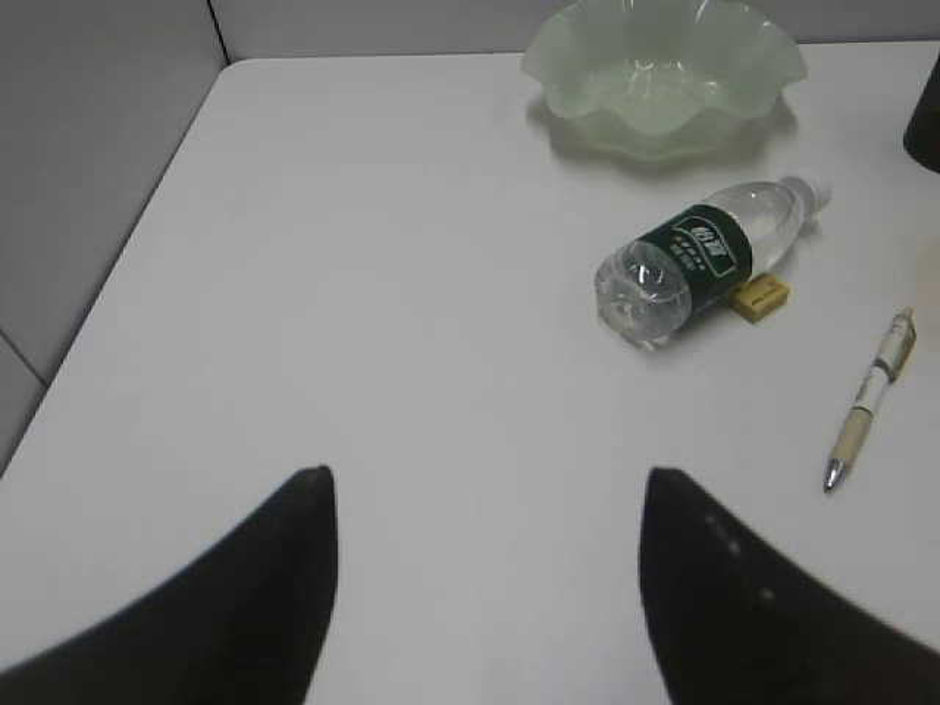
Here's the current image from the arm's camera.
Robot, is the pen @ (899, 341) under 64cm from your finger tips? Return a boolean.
true

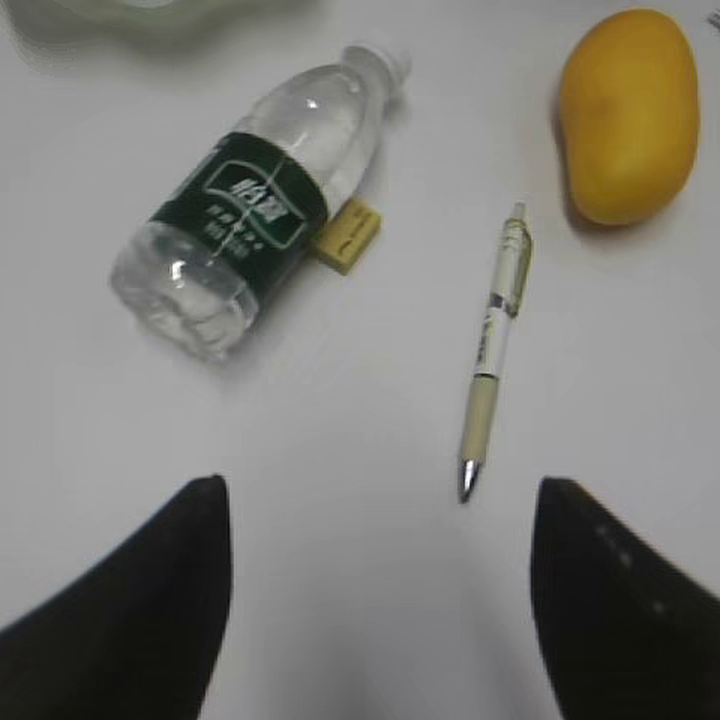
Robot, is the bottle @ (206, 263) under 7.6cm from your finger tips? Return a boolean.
false

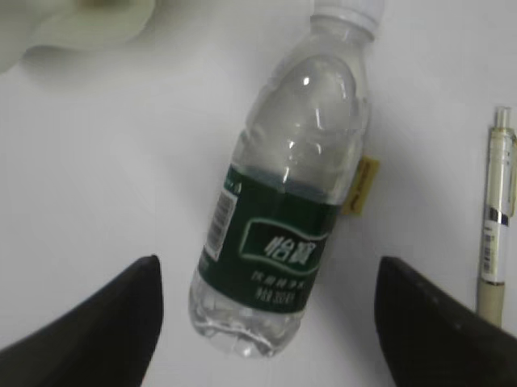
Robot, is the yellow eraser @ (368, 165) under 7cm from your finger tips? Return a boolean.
false

